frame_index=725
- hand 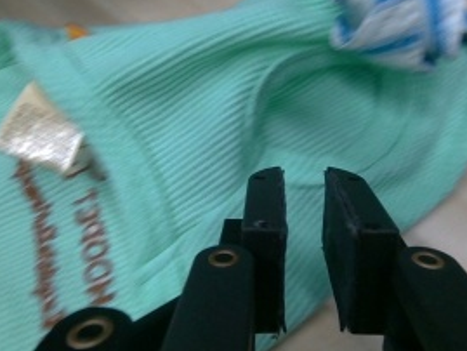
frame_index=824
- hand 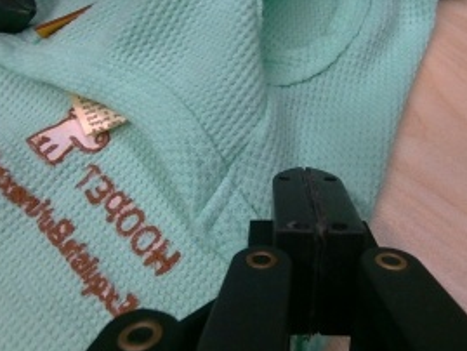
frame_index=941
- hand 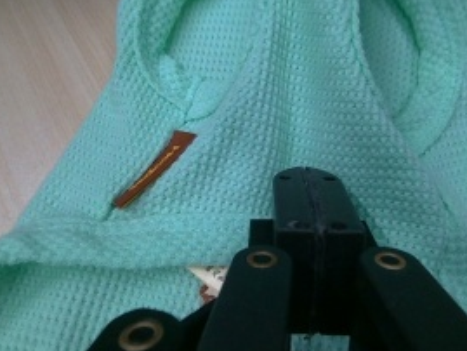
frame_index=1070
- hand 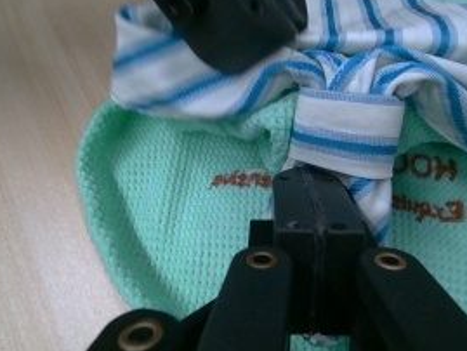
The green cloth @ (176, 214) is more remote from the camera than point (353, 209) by 6 centimetres.
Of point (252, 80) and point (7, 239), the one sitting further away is point (7, 239).
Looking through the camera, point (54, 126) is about 16 centimetres away.
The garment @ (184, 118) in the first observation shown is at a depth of 12 centimetres.
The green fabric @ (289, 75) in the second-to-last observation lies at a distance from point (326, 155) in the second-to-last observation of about 3 centimetres.
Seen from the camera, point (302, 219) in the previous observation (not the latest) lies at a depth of 7 centimetres.
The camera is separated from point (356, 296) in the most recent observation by 7 centimetres.
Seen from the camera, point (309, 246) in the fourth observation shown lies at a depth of 7 centimetres.
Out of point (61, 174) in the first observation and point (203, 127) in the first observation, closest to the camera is point (203, 127) in the first observation.
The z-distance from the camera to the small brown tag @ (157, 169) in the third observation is 11 centimetres.
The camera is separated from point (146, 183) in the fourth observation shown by 15 centimetres.
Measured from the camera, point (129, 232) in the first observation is 11 centimetres away.
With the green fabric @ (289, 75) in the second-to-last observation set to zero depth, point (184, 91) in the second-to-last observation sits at 3 centimetres.
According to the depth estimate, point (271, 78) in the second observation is 14 centimetres from the camera.
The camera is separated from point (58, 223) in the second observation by 13 centimetres.
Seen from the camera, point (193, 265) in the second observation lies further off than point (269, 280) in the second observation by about 5 centimetres.
